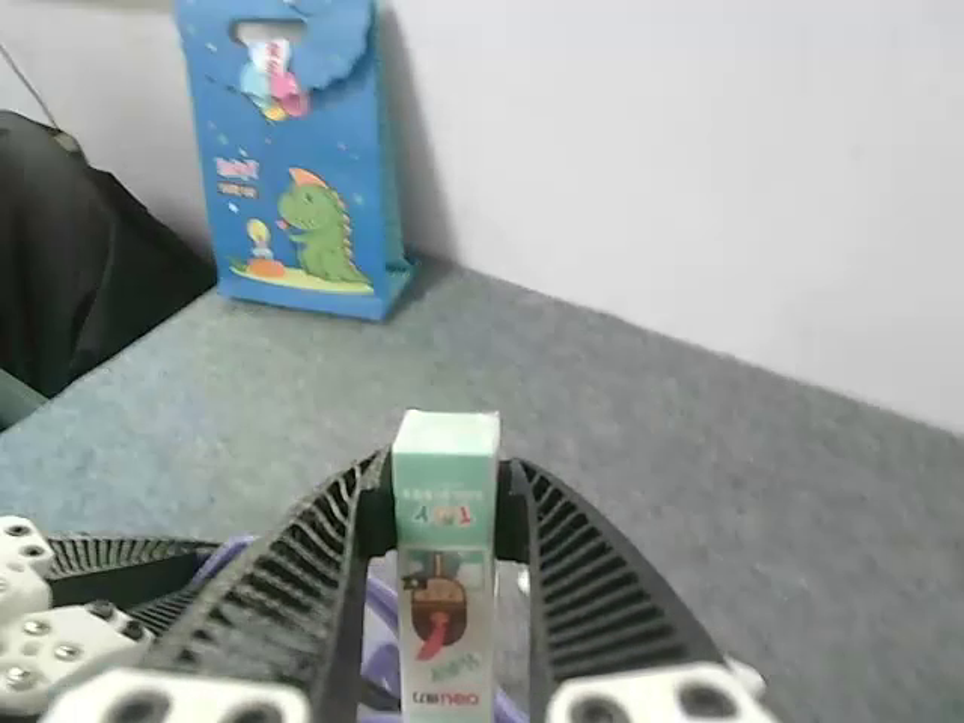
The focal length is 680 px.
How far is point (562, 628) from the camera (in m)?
0.090
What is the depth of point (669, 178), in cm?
50.4
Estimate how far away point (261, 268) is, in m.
0.674
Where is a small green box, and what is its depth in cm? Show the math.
Location: (445, 503)
Edge pixels: (398, 565), (493, 568)
Size in the image = sqrt((493 - 398)^2 + (568 - 565)^2) = 95 px
Actual size ≈ 1.8 cm
Distance = focal length * actual size / size in the image = 680 * 1.8 / 95 = 12.9 cm
